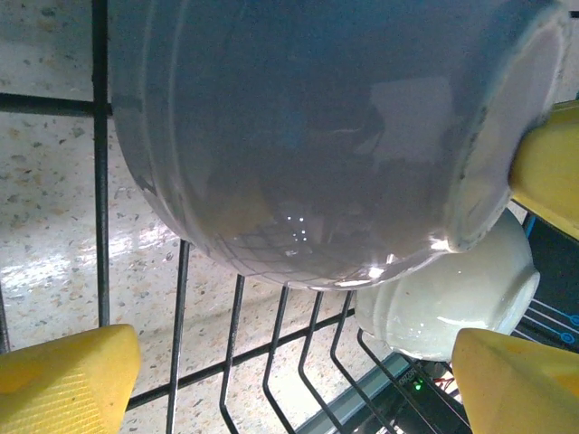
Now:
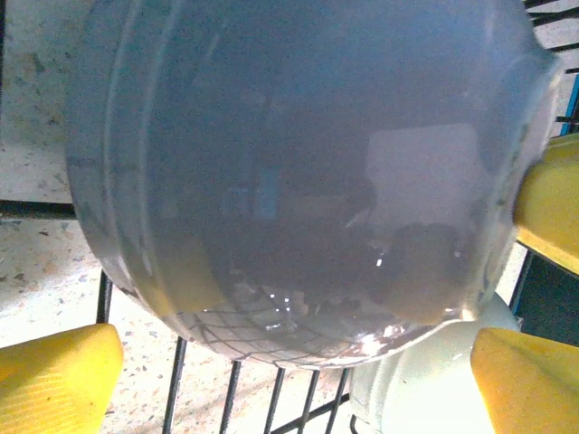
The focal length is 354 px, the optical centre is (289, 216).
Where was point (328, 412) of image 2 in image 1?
[335, 324]
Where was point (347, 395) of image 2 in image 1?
[353, 310]
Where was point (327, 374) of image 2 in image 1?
[334, 289]
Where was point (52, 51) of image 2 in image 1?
out of view
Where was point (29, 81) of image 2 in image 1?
out of view
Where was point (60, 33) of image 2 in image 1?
out of view
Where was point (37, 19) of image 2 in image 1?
out of view
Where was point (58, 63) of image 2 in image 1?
out of view
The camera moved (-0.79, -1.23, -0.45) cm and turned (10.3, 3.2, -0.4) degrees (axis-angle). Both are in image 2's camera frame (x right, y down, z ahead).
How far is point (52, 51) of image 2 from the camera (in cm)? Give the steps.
Same point in image 1: out of view, so can't triangulate
Estimated depth: about 9.2 cm
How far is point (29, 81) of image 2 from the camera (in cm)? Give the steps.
Same point in image 1: out of view, so can't triangulate
Estimated depth: about 9.1 cm
